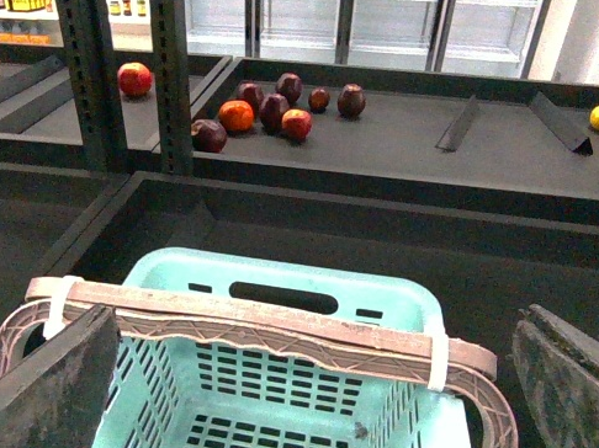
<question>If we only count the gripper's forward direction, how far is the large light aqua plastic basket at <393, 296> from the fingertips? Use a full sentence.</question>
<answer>In the gripper's forward direction, the gap from the tips to the large light aqua plastic basket at <393, 296> measures 11.2 inches.</answer>
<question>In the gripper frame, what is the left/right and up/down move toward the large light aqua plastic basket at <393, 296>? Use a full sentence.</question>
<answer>The alignment correction needed for the large light aqua plastic basket at <393, 296> in the end effector's frame is 4.3 inches right and 8.9 inches down.</answer>
